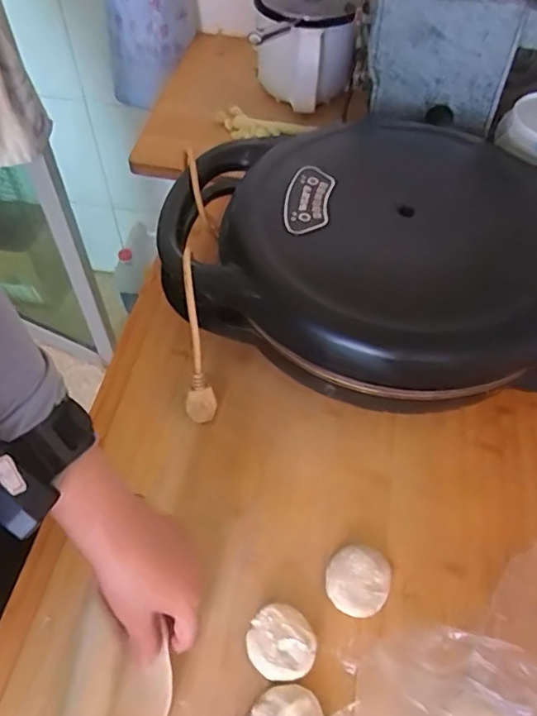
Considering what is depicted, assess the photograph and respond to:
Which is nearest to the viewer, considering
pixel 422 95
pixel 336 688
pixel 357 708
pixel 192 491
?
pixel 357 708

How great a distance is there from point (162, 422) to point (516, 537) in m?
0.378

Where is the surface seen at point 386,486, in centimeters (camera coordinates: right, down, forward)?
(11.9, 13.0, 56.2)

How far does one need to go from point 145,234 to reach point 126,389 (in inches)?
36.17

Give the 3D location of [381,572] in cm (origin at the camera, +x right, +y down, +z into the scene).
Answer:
(10.0, 19.0, 49.4)

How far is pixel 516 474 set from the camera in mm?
571

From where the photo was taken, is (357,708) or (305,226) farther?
(305,226)

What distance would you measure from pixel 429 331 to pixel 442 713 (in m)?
0.302

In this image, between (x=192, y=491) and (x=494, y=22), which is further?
(x=494, y=22)

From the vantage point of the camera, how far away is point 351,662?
0.439 metres

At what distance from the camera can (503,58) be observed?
26.45 inches

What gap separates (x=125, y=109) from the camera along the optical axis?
1202 mm

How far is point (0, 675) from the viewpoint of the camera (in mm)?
458

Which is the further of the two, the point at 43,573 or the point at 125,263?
the point at 125,263

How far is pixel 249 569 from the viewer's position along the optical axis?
20.16 inches

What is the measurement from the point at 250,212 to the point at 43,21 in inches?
32.49

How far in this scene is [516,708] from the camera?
421 millimetres

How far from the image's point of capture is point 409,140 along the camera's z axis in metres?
0.686

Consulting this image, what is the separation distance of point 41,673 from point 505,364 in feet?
1.579

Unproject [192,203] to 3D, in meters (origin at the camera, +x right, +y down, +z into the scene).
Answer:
(-0.090, -0.181, 0.654)

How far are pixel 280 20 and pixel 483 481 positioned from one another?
27.04 inches

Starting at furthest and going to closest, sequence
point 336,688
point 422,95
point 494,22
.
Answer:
point 422,95 → point 494,22 → point 336,688

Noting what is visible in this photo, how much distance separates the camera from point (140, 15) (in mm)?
936
